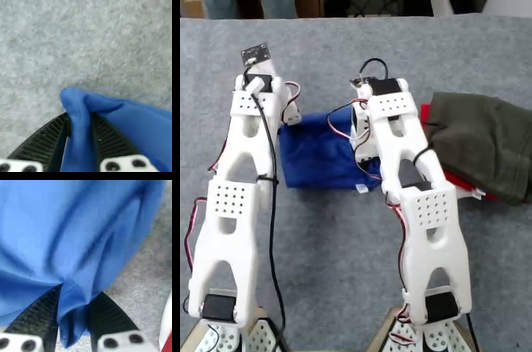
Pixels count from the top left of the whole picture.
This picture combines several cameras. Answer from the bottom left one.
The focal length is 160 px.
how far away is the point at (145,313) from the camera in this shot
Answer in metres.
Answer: Close to 0.134 m.
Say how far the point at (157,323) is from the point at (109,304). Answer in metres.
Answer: My estimate is 0.065 m.
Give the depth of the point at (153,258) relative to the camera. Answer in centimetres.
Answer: About 9.9 cm from the camera.
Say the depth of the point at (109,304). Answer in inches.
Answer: I'd say 4.0 in.
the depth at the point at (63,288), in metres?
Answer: Somewhere near 0.116 m.
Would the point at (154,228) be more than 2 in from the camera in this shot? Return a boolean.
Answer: true
